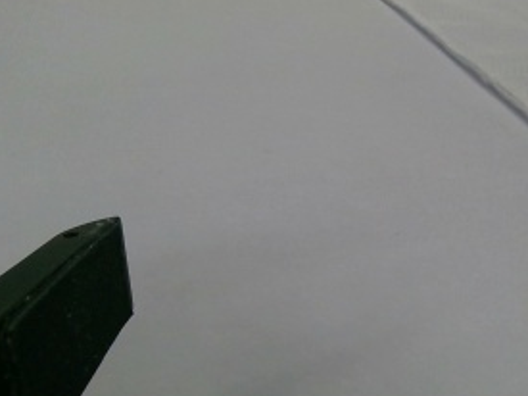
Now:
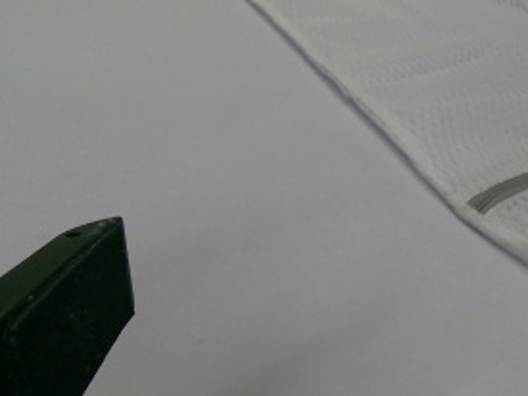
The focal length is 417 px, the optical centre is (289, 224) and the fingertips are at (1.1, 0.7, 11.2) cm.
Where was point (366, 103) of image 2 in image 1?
[506, 88]
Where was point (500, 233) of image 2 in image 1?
out of view
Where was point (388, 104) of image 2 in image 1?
[527, 90]
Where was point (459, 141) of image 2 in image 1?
out of view
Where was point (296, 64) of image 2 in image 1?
[439, 54]
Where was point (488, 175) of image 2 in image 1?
out of view
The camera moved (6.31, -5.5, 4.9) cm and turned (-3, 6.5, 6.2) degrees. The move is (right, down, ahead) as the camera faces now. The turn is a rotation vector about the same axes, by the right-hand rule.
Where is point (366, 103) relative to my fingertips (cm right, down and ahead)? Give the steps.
Same point in image 1: (506, 88)
Lens distortion: small
Corrected for the turn = (506, 88) rotated by (3, -6.5, -6.2) degrees = (436, 51)
Parallax in x = 436 - 366 = 70 px
Pixels from centre = 436 - 289 = 147 px
Depth = (focal length * move right - pixels from centre * move ahead) / parallax = (417 * 6.31 - 147 * 4.9) / 70 = (2631.27 - 720.3) / 70 = 1910.97 / 70 = 27.3 cm
Right of the camera = (x - centre x) * depth / focal length = (366 - 289) * 27.3 / 417 = 5.0 cm
Down from the camera = (y - centre y) * depth / focal length = (103 - 224) * 27.3 / 417 = -7.9 cm
Offset = (right, down, depth) - fingertips = (5.0, -7.9, 27.3) - (1.1, 0.7, 11.2) = (3.9, -8.6, 16.1) cm
Between the fingers? no
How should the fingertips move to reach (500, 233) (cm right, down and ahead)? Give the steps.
Same point in image 1: out of view, so can't triangulate
Depth by eye ≈ 20.8 cm
Right of the camera = (x - centre x) * depth / focal length = (500 - 289) * 20.8 / 417 = 10.5 cm
Down from the camera = (y - centre y) * depth / focal length = (233 - 224) * 20.8 / 417 = 0.4 cm
Offset = (right, down, depth) - fingertips = (10.5, 0.4, 20.8) - (1.1, 0.7, 11.2) = (9.4, -0.3, 9.6) cm
Between the fingers? no
